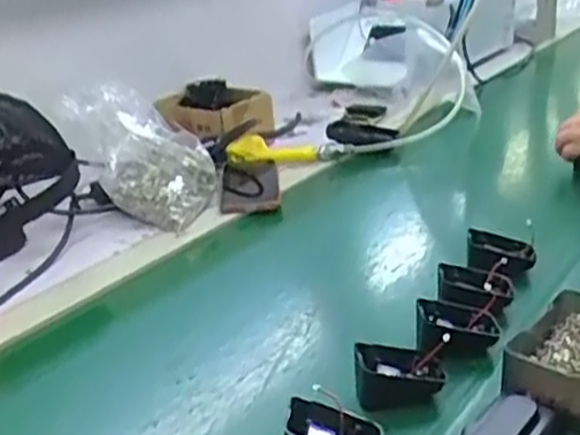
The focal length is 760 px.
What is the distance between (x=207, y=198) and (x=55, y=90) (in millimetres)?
1057

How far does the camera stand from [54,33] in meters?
1.81

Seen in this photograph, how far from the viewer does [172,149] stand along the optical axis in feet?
3.28

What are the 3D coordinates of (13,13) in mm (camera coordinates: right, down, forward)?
(-655, -483, 1819)

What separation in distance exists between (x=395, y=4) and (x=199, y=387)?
1221 mm

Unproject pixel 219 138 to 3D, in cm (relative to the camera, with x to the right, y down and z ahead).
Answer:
(-10.2, -11.4, 110.0)

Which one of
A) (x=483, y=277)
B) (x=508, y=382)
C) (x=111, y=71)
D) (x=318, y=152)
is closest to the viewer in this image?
(x=508, y=382)

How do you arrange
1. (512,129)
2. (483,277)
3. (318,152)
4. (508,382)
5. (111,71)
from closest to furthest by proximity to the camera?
(508,382), (483,277), (318,152), (512,129), (111,71)

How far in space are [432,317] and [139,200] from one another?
43.4 cm

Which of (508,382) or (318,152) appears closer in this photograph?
(508,382)

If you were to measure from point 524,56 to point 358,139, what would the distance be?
29.47 inches

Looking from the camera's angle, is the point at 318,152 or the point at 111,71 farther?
the point at 111,71

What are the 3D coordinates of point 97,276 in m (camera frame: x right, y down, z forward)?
(-0.216, 0.066, 0.859)

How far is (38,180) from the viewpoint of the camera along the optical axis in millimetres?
947

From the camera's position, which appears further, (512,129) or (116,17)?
(116,17)

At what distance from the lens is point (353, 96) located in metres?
1.45

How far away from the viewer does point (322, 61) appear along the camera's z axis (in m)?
1.50

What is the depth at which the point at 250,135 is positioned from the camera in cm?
112.0

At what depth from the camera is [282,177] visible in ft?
3.70

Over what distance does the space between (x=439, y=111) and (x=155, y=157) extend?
1.891 ft

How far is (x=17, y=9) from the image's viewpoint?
181.1 centimetres

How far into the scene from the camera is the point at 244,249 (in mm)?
1020

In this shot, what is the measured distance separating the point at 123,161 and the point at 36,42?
991 millimetres
